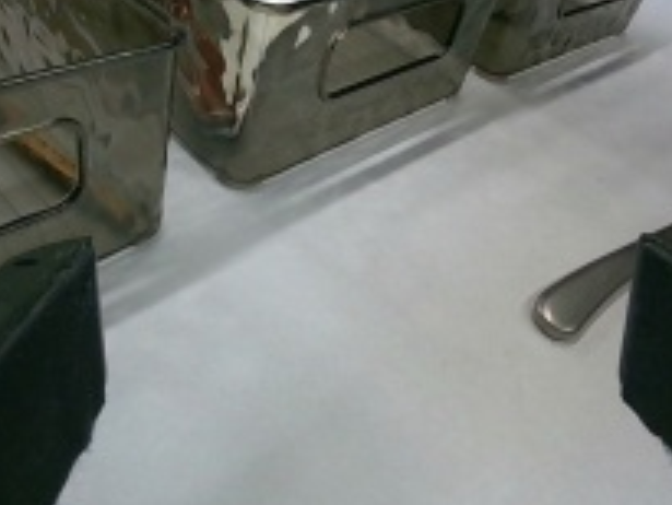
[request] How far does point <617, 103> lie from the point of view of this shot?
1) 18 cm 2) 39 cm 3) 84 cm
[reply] 2
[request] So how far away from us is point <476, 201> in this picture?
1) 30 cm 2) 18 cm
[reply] 1
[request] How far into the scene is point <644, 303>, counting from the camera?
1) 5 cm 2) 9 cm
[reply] 2
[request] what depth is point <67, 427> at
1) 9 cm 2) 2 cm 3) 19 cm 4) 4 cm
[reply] 1
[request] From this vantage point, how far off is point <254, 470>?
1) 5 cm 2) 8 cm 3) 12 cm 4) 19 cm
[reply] 4
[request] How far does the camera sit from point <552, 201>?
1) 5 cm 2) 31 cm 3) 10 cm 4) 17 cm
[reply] 2
